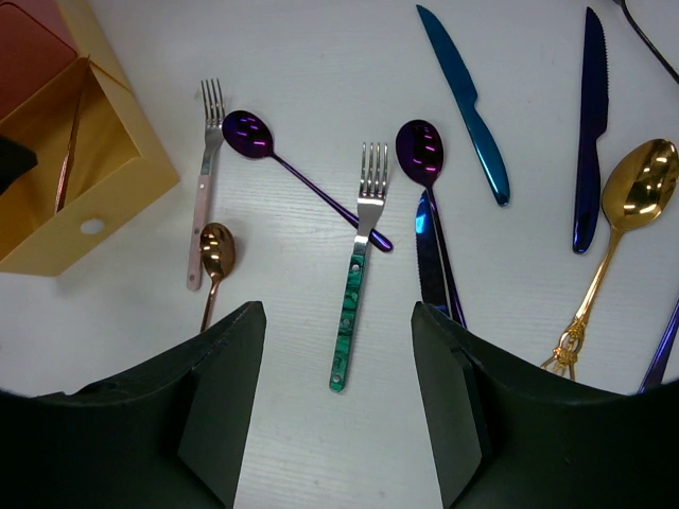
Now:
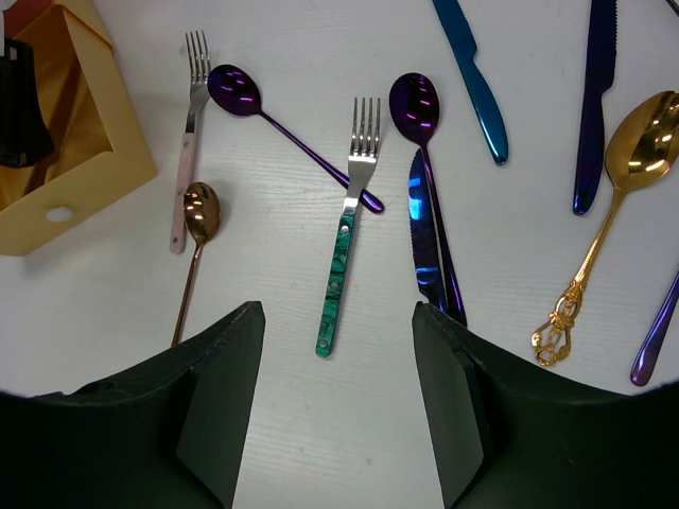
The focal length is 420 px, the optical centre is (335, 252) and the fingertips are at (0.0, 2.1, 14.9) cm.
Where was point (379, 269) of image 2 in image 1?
[389, 306]
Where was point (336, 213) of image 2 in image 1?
[347, 252]
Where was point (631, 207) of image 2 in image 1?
[628, 246]
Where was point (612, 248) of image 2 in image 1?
[612, 285]
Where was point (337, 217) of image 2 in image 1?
[348, 256]
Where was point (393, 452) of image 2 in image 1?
[406, 485]
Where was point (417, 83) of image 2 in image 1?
[422, 130]
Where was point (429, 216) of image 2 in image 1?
[435, 255]
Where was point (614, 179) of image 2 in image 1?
[611, 220]
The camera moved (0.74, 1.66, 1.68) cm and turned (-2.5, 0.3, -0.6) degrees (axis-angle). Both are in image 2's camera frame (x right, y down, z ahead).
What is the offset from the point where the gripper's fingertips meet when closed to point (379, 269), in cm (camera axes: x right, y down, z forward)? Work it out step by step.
In image 1: (389, 306)
Lens distortion: small
Without the rotation = (389, 306) rotated by (2.5, -0.3, 0.6) degrees = (386, 288)
Shift in y = 288 − 269 = 19 px
Pixels from centre = 288 − 252 = 36 px
Depth = (focal length × move down − pixels from centre × move ahead) ÷ shift = (420 × 1.66 − 36 × 1.68) ÷ 19 = (697.2 − 60.48) ÷ 19 = 636.72 ÷ 19 = 33.5 cm
Right of the camera = (x − centre x) × depth ÷ focal length = (379 − 335) × 33.5 ÷ 420 = 3.5 cm
Down from the camera = (y − centre y) × depth ÷ focal length = (269 − 252) × 33.5 ÷ 420 = 1.4 cm
Offset = (right, down, depth) − fingertips = (3.5, 1.4, 33.5) − (0.0, 2.1, 14.9) = (3.5, -0.7, 18.6) cm
Between the fingers? no
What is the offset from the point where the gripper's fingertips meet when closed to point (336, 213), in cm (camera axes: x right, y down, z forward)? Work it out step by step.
In image 1: (347, 252)
Lens distortion: small
Without the rotation = (347, 252) rotated by (2.5, -0.3, 0.6) degrees = (345, 234)
Shift in y = 234 − 213 = 21 px
Pixels from centre = 234 − 252 = -18 px
Depth = (focal length × move down − pixels from centre × move ahead) ÷ shift = (420 × 1.66 − (-18) × 1.68) ÷ 21 = (697.2 − (-30.24)) ÷ 21 = 727.44 ÷ 21 = 34.6 cm
Right of the camera = (x − centre x) × depth ÷ focal length = (336 − 335) × 34.6 ÷ 420 = 0.1 cm
Down from the camera = (y − centre y) × depth ÷ focal length = (213 − 252) × 34.6 ÷ 420 = -3.2 cm
Offset = (right, down, depth) − fingertips = (0.1, -3.2, 34.6) − (0.0, 2.1, 14.9) = (0.1, -5.3, 19.7) cm
Between the fingers? no
